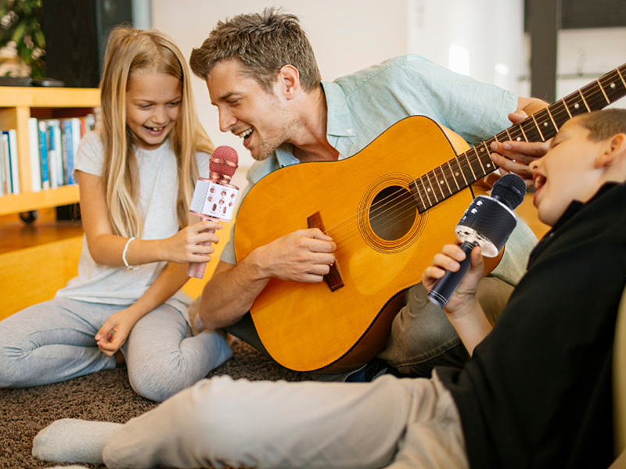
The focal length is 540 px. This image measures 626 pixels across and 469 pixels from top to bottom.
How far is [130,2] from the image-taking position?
3.32m

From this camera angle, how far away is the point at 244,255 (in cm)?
146

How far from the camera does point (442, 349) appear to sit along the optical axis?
47.9 inches

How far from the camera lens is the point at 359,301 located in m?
1.22

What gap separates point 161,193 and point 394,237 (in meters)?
0.85

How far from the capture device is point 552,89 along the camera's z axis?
3888 millimetres

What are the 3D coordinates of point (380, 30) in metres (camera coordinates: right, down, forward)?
(0.43, -1.28, 3.42)

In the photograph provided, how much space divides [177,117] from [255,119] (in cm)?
32

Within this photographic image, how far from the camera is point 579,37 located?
5.18 metres

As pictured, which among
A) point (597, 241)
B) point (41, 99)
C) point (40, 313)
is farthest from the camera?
point (41, 99)

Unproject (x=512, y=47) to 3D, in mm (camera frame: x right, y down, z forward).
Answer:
(1809, -1704, 4966)

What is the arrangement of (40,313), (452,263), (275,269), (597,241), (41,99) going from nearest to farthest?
1. (597,241)
2. (452,263)
3. (275,269)
4. (40,313)
5. (41,99)

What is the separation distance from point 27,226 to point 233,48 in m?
1.90

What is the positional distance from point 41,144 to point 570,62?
189 inches

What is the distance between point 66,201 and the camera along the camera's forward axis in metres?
2.55

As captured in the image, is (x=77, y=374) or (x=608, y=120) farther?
(x=77, y=374)

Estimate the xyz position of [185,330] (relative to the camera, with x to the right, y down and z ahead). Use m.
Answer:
(-0.40, 0.30, 1.67)

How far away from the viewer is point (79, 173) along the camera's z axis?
1.66 meters

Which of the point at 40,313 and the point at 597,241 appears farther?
the point at 40,313

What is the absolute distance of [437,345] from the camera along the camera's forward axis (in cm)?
121

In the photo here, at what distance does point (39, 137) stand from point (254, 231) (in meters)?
1.55

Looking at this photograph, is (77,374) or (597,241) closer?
(597,241)

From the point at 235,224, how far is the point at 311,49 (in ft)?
1.81
